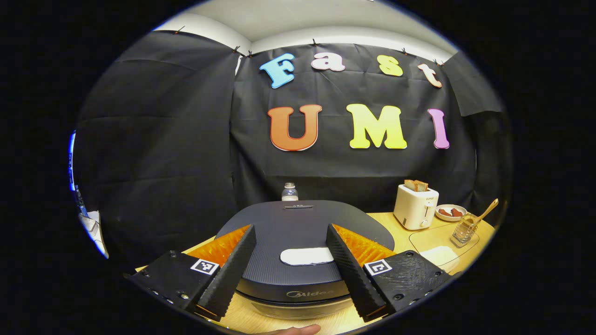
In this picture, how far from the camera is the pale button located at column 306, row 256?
~11.5 cm.
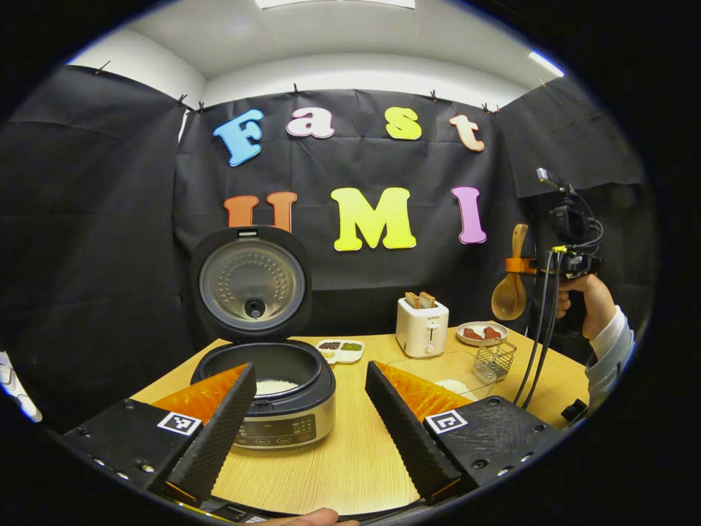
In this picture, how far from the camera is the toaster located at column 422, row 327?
~59.3 cm.
